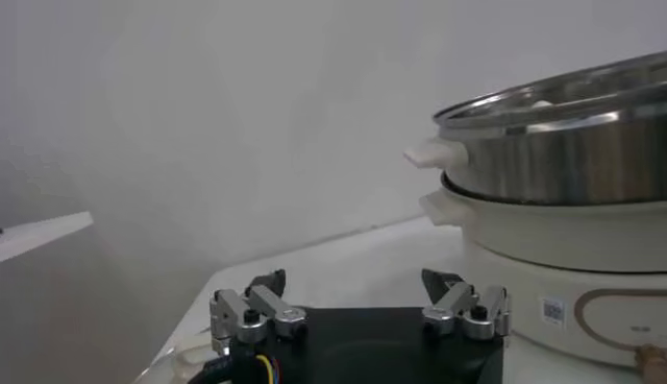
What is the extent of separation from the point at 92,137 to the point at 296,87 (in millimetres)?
401

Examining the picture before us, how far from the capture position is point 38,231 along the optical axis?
429 millimetres

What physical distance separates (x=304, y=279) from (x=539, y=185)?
1.356ft

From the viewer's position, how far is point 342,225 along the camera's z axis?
0.714m

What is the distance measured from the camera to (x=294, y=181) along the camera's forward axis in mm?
685

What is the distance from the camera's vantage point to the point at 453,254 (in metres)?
0.527

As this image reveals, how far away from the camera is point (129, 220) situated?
2.271 ft

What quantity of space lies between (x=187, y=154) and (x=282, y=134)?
0.627ft

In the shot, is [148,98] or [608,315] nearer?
[608,315]

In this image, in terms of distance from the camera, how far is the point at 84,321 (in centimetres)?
74.8

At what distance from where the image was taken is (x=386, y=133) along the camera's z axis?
668mm

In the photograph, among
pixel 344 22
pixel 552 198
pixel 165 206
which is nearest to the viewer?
pixel 552 198

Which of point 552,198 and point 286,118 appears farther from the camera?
point 286,118

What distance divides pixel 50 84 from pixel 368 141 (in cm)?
59.4

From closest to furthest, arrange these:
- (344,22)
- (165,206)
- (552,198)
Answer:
(552,198) < (344,22) < (165,206)

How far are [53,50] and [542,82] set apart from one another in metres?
0.795

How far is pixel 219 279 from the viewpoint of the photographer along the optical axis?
0.669 meters

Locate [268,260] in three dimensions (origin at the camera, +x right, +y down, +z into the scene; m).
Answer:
(-0.139, 0.131, 0.693)

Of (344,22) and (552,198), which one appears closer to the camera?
(552,198)

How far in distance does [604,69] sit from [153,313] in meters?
0.902

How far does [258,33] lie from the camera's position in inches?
24.07

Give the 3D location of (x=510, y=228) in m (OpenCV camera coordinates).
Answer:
(0.145, 0.027, 0.284)

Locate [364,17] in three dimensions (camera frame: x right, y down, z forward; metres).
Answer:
(0.049, -0.319, 0.612)
